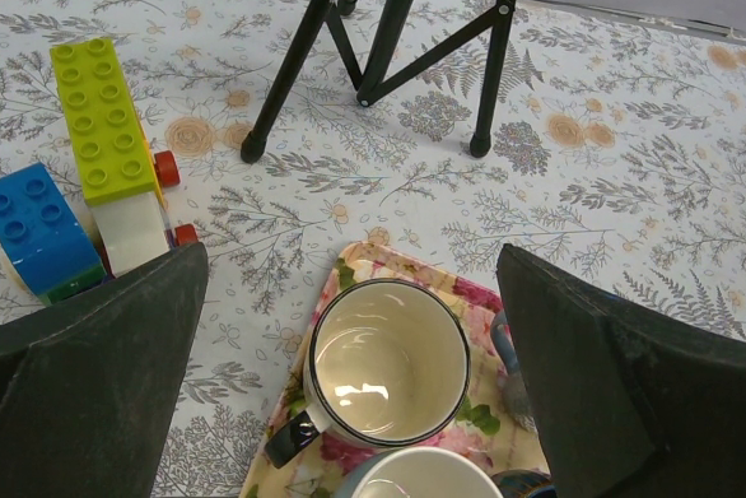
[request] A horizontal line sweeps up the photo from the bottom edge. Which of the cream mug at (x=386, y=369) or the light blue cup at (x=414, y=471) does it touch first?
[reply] The light blue cup.
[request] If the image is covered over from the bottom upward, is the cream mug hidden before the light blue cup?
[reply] No.
